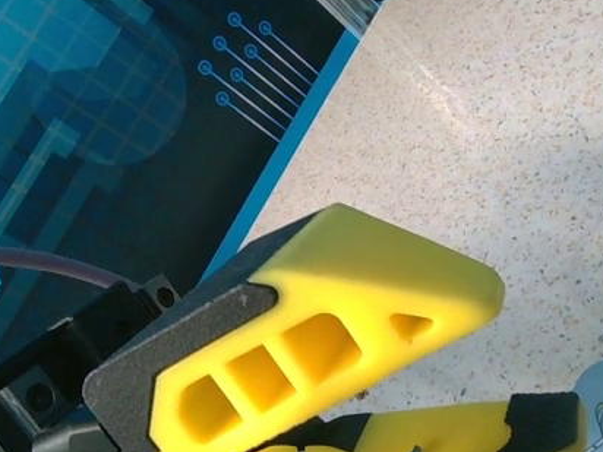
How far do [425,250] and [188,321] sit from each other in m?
0.04

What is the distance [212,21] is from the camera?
2.388 feet

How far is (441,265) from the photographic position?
95mm

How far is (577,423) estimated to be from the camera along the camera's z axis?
0.314 ft

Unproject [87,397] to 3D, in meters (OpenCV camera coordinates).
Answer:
(-0.037, 0.030, 0.097)

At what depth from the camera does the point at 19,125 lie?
63.7 cm

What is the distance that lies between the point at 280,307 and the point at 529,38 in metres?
0.46

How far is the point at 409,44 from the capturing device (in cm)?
63.5

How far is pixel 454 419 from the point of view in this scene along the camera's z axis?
11.8 cm

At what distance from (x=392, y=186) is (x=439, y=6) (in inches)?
9.36

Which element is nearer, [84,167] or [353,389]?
[353,389]

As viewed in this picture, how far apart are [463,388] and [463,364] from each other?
0.050ft

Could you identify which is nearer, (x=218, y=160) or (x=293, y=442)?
(x=293, y=442)

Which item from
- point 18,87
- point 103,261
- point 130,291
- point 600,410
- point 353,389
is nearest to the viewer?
point 353,389

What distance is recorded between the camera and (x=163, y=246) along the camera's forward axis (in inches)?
28.66

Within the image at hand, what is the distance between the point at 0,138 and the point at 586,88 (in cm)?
57.2

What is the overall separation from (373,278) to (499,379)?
0.887ft

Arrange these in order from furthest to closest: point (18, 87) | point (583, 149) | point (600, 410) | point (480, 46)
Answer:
point (18, 87)
point (480, 46)
point (583, 149)
point (600, 410)

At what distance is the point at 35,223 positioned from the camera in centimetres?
65.3

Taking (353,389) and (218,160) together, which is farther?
(218,160)

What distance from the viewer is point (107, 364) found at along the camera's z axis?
0.10 m

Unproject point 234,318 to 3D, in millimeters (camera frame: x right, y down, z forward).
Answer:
(-11, 15, 91)

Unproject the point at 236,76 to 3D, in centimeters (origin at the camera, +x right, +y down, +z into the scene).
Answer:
(-8.4, -19.1, 75.1)
